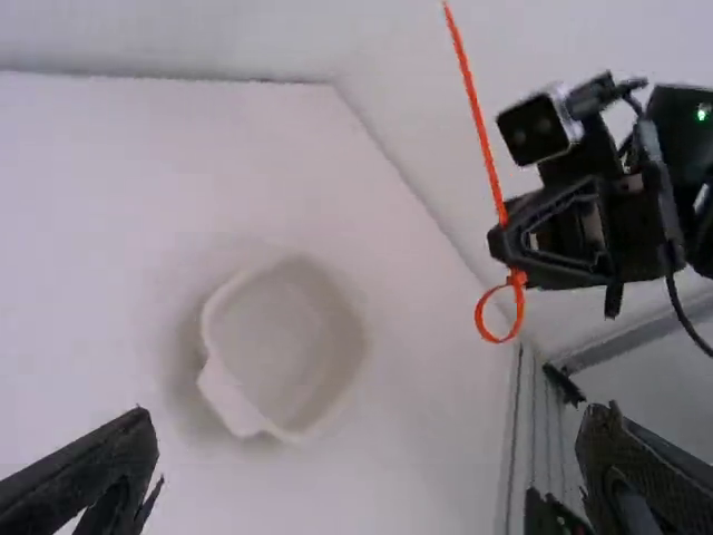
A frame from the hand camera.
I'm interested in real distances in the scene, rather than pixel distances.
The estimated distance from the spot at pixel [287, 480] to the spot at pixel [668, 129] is 381 millimetres.
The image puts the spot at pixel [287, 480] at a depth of 349 millimetres.
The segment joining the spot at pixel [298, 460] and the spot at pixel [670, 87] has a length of 395 millimetres.
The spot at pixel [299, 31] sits 659 millimetres from the camera.
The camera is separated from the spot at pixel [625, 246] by 250 millimetres.
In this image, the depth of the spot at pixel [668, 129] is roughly 291 millimetres.
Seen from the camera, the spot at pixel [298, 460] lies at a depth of 367 millimetres.
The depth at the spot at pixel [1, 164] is 314 millimetres.
